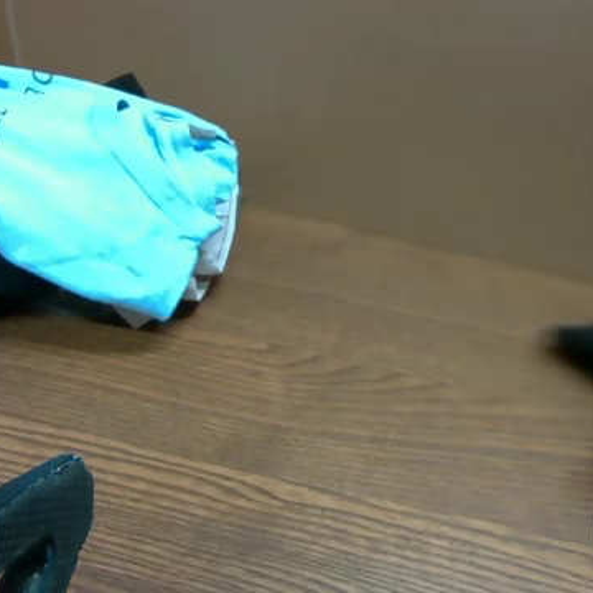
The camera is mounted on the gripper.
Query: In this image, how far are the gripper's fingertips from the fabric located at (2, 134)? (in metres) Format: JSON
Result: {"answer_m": 0.365}
